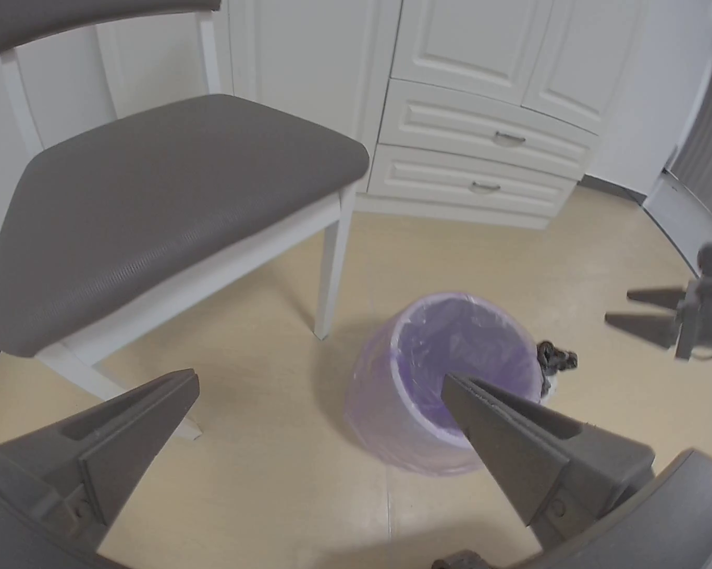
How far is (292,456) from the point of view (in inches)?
17.69

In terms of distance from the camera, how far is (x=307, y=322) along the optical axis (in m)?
0.624

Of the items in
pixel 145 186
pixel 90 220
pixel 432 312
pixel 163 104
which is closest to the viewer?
pixel 90 220

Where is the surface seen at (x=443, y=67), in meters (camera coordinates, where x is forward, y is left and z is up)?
(0.533, -0.239, 0.526)

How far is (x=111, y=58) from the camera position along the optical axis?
371 millimetres

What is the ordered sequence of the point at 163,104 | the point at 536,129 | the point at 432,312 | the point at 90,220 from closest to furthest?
the point at 90,220 → the point at 432,312 → the point at 163,104 → the point at 536,129

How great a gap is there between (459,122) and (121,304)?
0.822 metres

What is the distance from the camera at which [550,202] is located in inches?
35.59

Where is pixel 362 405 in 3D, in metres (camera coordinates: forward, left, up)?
(0.396, -0.013, -0.181)

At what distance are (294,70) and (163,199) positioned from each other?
0.570 m

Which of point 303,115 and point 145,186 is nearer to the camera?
point 145,186

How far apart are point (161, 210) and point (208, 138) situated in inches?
5.33

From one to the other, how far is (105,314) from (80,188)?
0.150 meters

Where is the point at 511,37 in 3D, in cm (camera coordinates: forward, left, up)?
(46.5, -42.6, 59.4)

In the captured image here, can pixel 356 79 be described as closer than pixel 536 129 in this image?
Yes

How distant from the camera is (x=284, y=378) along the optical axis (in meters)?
0.536

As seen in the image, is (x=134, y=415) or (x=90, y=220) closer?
(x=134, y=415)

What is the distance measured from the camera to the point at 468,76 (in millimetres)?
551

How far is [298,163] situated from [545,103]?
2.721 ft

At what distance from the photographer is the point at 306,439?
472mm

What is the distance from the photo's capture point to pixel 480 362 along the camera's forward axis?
43.6 centimetres

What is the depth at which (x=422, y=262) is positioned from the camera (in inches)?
31.81

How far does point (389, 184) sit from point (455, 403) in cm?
81.5
